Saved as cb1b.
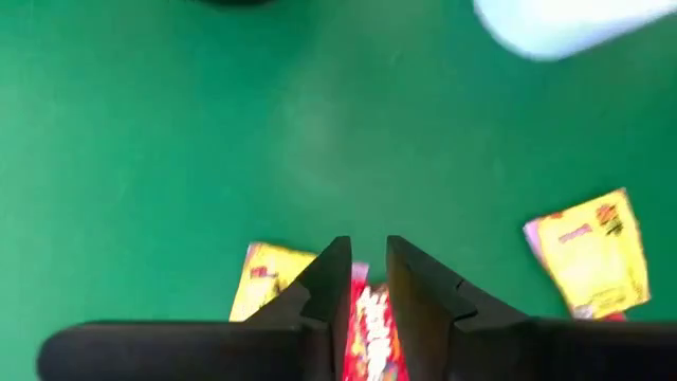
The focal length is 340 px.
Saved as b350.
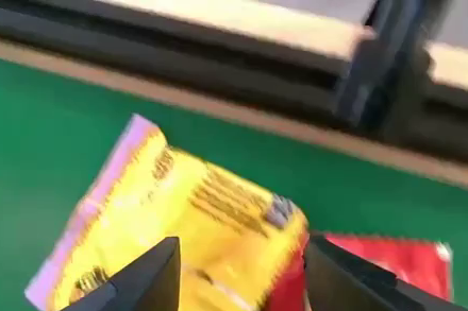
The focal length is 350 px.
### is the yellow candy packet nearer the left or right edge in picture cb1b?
right

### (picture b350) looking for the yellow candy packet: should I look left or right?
left

